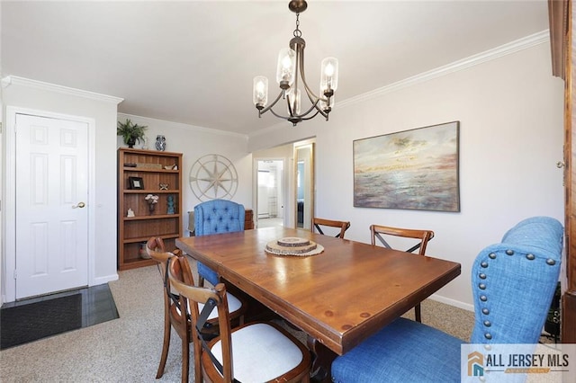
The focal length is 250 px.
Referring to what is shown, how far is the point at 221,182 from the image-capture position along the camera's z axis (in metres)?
5.25

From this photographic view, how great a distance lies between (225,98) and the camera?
338 centimetres

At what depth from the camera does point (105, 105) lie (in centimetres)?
329

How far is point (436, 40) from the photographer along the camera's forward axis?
2.07m

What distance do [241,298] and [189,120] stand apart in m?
3.70

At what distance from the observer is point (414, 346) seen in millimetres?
1069

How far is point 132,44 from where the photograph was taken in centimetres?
214

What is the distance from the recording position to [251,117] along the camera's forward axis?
4270 mm

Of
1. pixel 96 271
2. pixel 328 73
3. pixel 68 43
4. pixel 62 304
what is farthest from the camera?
pixel 96 271

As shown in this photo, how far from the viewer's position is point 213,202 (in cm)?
275

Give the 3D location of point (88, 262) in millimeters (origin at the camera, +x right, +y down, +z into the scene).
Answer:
(-2524, 894, 3199)

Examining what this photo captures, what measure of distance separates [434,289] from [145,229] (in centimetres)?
436

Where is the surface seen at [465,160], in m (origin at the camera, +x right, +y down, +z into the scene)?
(1.70, -0.30, 2.42)

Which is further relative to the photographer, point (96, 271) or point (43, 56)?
point (96, 271)

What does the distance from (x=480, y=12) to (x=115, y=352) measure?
11.7ft

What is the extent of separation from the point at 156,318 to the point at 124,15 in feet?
8.15

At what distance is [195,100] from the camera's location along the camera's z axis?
3455 mm

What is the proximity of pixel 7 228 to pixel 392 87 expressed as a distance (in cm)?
453

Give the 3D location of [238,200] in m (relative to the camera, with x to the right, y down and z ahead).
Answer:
(-1.07, 0.21, 5.52)

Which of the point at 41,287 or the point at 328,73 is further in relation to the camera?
the point at 41,287

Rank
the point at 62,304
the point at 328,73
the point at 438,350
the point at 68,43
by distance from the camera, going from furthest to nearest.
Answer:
1. the point at 62,304
2. the point at 68,43
3. the point at 328,73
4. the point at 438,350

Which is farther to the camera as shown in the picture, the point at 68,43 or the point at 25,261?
the point at 25,261

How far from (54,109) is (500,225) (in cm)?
486
